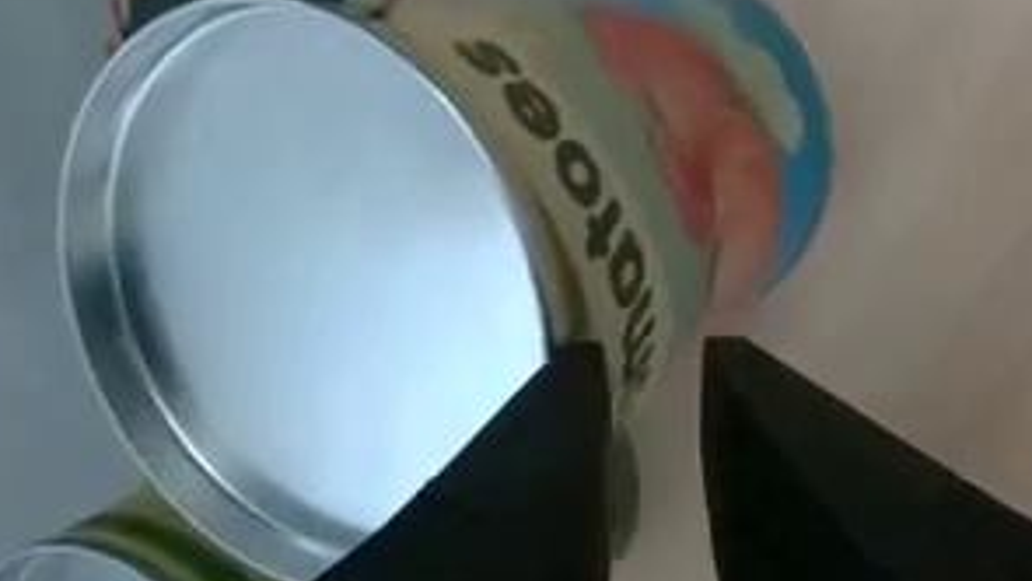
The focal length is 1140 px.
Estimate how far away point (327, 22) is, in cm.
12.6
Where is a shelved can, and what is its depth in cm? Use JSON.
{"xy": [414, 180], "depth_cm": 12.8}
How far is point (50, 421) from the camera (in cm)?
190.1
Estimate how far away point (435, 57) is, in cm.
11.8
